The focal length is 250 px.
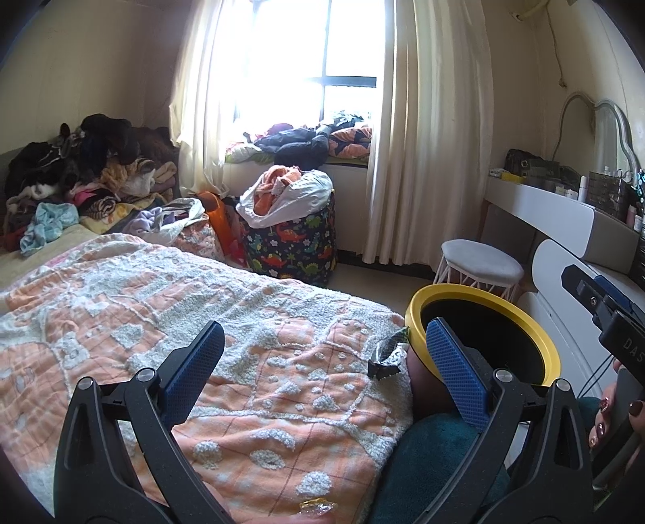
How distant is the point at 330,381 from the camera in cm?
24.8

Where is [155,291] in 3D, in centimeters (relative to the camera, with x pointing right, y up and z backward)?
(-28.5, -5.9, -35.2)

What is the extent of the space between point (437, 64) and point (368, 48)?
3.451 ft

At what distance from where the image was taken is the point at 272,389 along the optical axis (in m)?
0.233

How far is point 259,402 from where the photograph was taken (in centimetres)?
21.3

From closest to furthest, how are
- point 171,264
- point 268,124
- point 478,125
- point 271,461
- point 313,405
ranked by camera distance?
point 271,461 → point 313,405 → point 171,264 → point 478,125 → point 268,124

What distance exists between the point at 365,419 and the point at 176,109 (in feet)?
7.085

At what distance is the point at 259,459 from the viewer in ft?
0.502

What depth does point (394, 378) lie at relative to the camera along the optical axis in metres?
0.273

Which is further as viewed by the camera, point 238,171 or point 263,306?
point 238,171

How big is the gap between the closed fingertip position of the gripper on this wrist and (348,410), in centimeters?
15.4

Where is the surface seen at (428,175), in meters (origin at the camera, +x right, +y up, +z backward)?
(0.581, 0.446, -1.216)

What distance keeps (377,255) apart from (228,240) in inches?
38.97

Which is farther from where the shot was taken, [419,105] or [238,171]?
[238,171]

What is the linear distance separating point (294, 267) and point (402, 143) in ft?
2.818

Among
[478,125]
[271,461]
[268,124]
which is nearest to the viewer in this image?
[271,461]

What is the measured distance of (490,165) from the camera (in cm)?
111.8

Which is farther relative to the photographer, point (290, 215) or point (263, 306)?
point (290, 215)

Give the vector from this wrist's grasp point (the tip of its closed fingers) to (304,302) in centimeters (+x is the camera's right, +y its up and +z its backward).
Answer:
(-2.8, -3.6, -25.4)

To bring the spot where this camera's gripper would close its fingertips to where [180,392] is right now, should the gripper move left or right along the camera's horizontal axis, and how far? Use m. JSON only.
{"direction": "left", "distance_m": 0.045}

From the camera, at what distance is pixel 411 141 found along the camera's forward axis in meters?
1.134

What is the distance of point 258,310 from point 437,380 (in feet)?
0.879

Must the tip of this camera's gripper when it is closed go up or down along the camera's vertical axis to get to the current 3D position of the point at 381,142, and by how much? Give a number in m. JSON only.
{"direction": "up", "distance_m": 0.626}

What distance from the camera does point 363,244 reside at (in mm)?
1501

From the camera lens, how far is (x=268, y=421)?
19.5 centimetres

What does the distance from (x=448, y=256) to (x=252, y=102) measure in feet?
7.515

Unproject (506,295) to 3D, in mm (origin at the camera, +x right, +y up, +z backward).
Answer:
(640, -133, -681)
